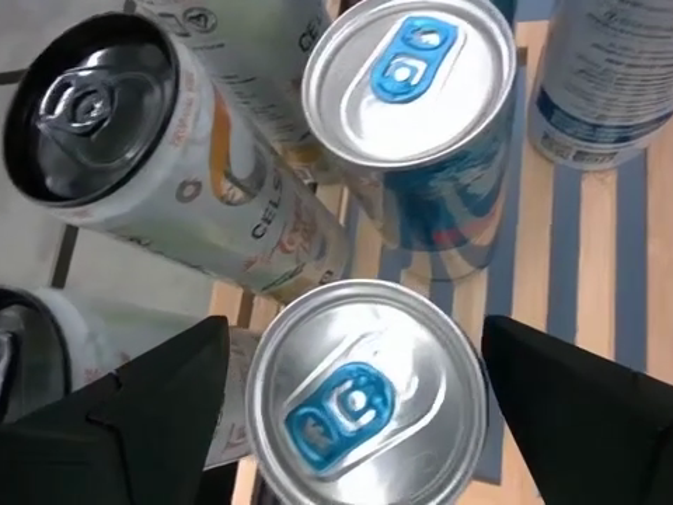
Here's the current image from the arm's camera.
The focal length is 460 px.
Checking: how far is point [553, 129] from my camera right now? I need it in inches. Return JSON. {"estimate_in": 8.1}
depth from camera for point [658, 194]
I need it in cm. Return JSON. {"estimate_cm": 22.4}
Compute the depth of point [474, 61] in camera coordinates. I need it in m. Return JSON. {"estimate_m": 0.105}
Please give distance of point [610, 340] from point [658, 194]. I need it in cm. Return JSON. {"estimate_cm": 7.6}
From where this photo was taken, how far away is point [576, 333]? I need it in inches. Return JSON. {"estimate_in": 8.1}
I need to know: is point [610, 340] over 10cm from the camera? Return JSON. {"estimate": true}
